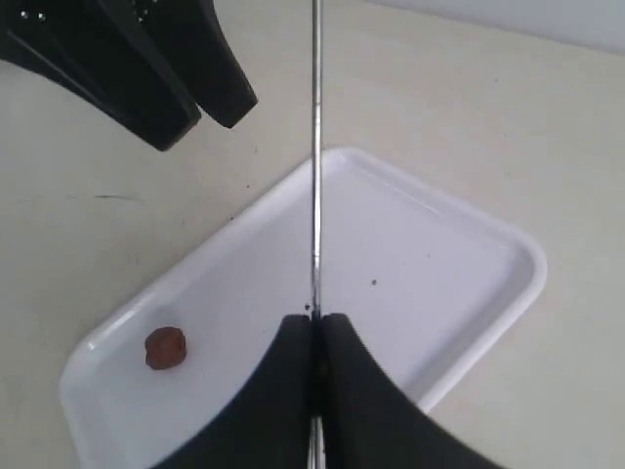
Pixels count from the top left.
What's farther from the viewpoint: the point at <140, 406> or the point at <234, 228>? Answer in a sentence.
Between the point at <234, 228> and the point at <140, 406>, the one that lies farther from the camera is the point at <234, 228>.
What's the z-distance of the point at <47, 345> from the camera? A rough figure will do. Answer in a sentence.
The distance between the lens and the point at <47, 345> is 347 millimetres.
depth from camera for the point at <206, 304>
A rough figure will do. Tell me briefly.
The depth of the point at <206, 304> is 320 millimetres.
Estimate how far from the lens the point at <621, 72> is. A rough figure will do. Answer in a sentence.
The camera sees the point at <621, 72> at a depth of 342 millimetres.
